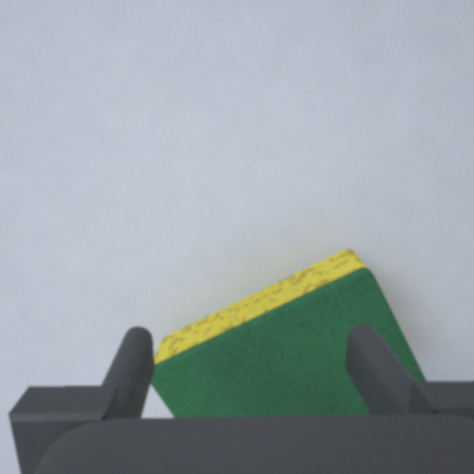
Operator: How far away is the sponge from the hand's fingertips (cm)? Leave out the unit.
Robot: 3.7
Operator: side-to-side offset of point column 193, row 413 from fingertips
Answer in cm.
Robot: left: 2.2
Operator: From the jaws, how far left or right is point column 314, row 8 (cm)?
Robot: right: 2.8
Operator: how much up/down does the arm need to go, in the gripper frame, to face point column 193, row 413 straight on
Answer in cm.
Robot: down: 5.4
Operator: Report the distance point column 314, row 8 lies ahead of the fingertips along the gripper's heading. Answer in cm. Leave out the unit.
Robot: 5.8
